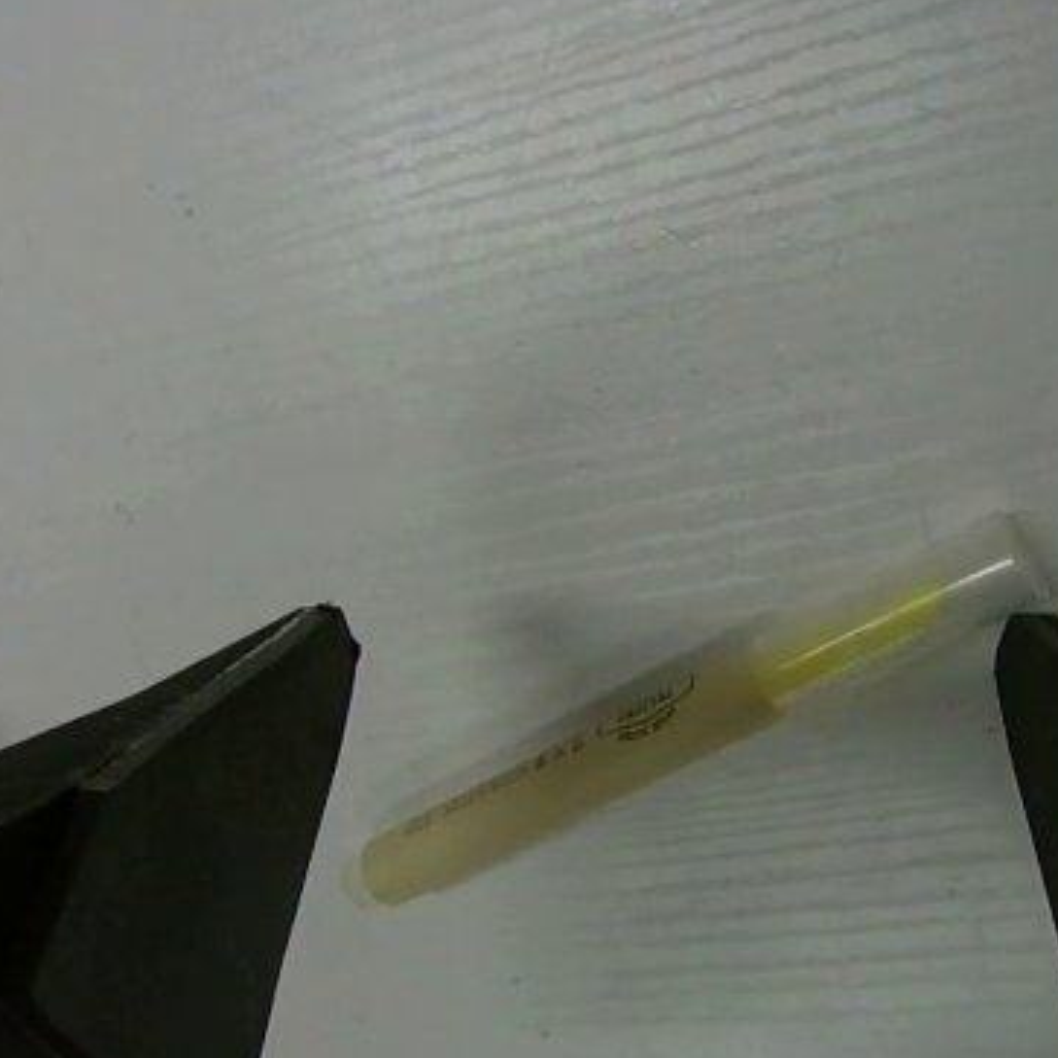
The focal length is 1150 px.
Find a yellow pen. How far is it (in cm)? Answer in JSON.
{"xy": [695, 703], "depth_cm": 16.5}
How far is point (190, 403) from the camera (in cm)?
18.7
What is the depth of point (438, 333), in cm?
17.0
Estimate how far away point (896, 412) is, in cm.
15.0
